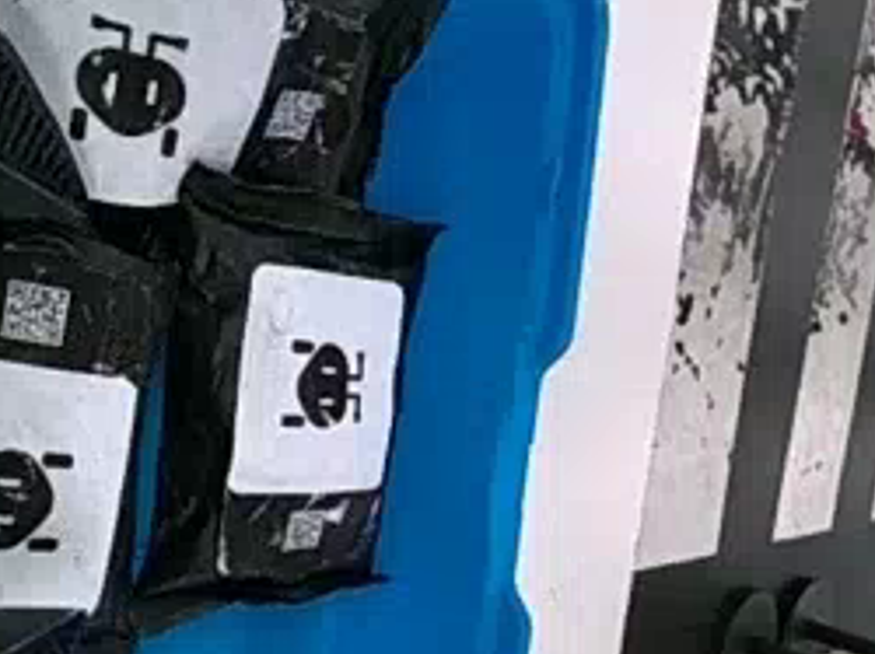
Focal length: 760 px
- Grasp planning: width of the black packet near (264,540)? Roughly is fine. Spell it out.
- seventy-three millimetres
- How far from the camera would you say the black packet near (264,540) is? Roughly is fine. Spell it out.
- two hundred twenty-nine millimetres
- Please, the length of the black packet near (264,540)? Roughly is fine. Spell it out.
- one hundred twenty-three millimetres
